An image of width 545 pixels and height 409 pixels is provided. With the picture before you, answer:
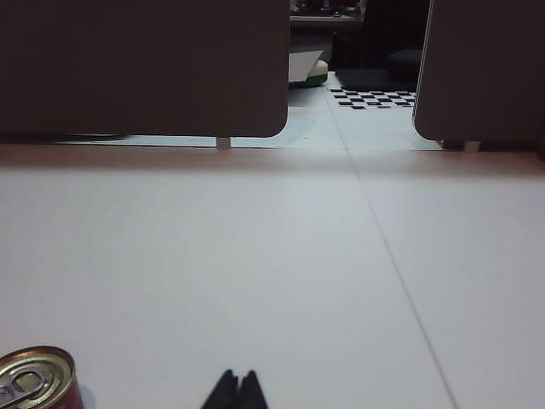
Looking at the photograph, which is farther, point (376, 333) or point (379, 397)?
point (376, 333)

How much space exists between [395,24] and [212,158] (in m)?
2.574

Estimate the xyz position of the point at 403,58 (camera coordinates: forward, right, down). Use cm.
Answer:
(118.7, 34.3, -38.3)

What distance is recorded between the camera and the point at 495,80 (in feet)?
2.194

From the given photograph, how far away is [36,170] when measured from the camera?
63.6 centimetres

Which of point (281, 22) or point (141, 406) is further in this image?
point (281, 22)

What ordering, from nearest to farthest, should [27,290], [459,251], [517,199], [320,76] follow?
[27,290] < [459,251] < [517,199] < [320,76]

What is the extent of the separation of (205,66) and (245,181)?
184 millimetres

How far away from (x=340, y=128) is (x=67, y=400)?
0.688 metres

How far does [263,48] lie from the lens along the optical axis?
64.8cm

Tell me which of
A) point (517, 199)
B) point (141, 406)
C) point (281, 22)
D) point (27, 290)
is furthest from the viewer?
point (281, 22)

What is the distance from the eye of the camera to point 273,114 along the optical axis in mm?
696

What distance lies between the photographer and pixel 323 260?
1.439ft

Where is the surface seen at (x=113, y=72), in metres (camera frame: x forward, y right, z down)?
(0.668, -0.230, -0.190)

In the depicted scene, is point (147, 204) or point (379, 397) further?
point (147, 204)

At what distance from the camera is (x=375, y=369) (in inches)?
12.33

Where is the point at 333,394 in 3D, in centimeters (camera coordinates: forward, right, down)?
(29.4, 4.0, 12.5)

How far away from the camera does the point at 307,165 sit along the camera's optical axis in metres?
0.671

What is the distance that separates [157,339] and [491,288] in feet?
0.954

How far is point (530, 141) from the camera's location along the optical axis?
719 millimetres

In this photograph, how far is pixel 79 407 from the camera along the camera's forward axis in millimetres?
269

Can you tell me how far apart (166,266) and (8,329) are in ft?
0.436

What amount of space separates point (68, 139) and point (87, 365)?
0.537m
